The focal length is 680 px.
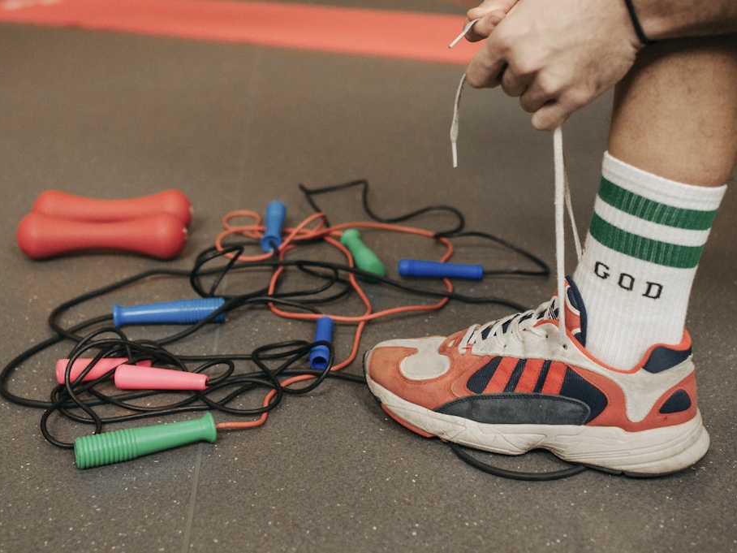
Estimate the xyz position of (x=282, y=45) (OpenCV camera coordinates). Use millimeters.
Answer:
(-322, -863, 2572)

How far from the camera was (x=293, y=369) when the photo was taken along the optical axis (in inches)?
36.0

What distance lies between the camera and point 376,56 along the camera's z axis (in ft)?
8.05

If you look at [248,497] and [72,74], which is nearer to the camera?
[248,497]

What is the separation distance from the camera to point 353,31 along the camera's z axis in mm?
2795

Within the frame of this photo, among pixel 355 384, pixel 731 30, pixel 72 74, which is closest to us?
pixel 731 30

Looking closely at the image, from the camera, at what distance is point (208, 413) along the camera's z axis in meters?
0.81

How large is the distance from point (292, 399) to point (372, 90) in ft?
4.65

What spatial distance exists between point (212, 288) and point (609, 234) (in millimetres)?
630

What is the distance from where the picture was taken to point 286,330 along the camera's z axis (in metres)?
1.02

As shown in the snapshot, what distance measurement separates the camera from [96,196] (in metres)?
1.42

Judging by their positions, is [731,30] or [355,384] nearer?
[731,30]

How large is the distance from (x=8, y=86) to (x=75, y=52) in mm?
417

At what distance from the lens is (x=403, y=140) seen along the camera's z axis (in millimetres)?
1709

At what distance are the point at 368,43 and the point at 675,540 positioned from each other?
229 cm

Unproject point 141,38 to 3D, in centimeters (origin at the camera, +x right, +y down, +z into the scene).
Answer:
(-85, -90, 262)

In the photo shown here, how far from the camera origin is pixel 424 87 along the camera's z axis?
2.12m

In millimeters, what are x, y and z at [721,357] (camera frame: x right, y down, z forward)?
(499, 115, 934)

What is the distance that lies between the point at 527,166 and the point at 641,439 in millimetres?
948

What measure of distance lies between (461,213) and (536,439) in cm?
66

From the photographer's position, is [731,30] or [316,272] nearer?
[731,30]

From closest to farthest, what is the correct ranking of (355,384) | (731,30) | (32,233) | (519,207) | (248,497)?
(731,30), (248,497), (355,384), (32,233), (519,207)

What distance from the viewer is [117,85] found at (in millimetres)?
2084
